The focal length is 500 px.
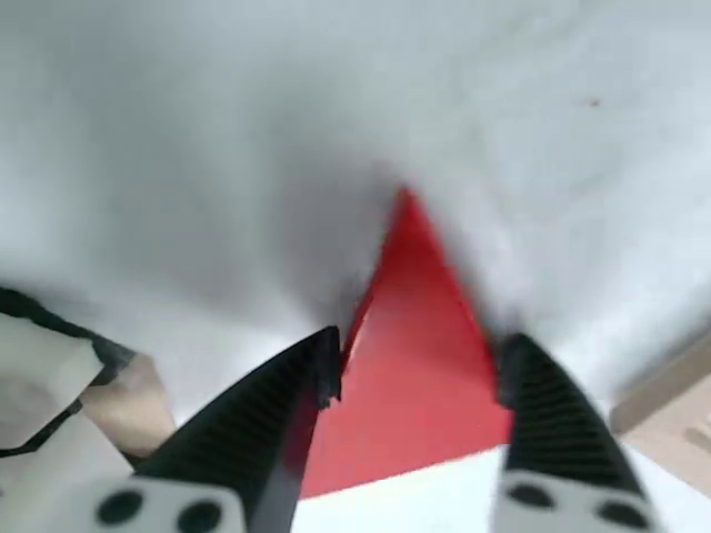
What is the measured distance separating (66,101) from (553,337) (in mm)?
126

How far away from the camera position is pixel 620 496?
0.243 ft

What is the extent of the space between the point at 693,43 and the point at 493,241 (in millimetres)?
53

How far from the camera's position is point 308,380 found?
11.1 cm

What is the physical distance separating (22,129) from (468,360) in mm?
118

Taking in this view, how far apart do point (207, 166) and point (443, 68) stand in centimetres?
5.6

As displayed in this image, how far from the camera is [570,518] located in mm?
71

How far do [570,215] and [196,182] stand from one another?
8.6cm

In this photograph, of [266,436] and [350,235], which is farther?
[350,235]

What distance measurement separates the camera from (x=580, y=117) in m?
0.102

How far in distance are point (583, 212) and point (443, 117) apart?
0.124 ft

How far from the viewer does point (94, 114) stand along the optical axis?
11.0 centimetres

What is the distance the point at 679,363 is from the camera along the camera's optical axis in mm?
126

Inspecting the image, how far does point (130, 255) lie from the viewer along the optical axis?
129mm

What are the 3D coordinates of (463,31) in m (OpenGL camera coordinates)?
(0.018, 0.045, -0.097)

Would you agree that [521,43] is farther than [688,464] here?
No

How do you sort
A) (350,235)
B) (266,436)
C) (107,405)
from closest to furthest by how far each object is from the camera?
(266,436), (350,235), (107,405)

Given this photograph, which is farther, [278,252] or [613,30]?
[278,252]

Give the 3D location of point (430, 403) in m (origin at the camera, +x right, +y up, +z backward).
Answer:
(0.017, -0.037, -0.136)

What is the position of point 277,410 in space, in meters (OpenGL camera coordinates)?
(-0.018, -0.028, -0.098)

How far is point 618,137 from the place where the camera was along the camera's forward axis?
103 millimetres

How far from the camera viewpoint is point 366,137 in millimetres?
108

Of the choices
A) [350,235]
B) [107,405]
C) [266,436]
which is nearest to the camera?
[266,436]
